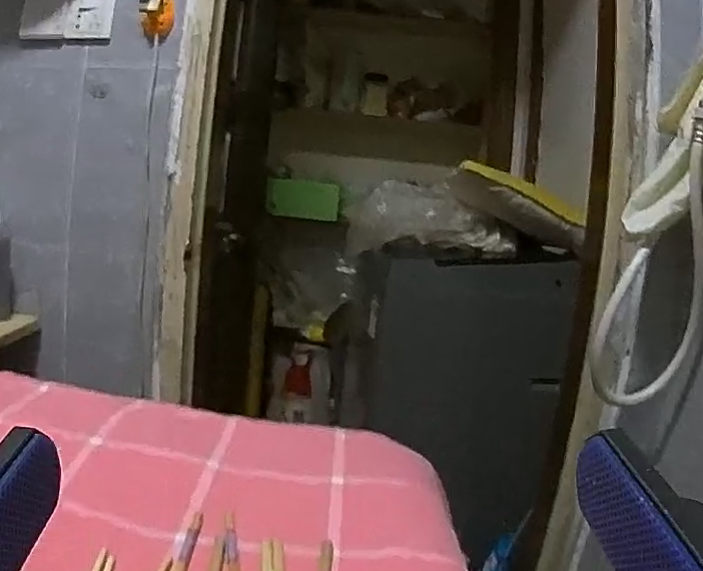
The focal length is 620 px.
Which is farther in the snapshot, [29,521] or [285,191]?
[285,191]

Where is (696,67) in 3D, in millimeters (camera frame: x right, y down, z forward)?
(504, -305, 749)

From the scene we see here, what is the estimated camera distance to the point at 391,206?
142.2 cm

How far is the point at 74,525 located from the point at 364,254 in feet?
4.044

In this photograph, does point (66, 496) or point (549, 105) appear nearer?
point (66, 496)

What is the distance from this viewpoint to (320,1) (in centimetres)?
208.2

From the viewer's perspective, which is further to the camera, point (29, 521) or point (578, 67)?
point (578, 67)

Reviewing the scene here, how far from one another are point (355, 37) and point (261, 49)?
23.81 inches

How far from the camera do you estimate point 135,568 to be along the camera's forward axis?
1.166 feet

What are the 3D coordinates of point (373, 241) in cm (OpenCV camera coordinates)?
(5.1, -10.4, 146.8)

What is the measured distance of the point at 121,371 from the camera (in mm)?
949

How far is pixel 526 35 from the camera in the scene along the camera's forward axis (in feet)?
6.548

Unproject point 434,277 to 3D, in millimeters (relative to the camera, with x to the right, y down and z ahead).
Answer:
(175, -15, 1300)

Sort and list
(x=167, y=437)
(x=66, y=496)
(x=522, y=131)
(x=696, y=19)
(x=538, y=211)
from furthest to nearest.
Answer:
(x=522, y=131), (x=538, y=211), (x=696, y=19), (x=167, y=437), (x=66, y=496)

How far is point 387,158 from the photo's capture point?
86.86 inches

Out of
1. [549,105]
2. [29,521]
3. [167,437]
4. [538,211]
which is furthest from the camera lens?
[549,105]

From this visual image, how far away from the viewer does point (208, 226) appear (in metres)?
1.049

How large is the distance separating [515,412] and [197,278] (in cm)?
79.0

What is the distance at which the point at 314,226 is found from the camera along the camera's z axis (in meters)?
2.163

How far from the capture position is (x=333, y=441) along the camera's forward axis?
590 millimetres

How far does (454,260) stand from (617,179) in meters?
0.453

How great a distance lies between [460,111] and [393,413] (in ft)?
4.181

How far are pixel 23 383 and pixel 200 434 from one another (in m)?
0.225
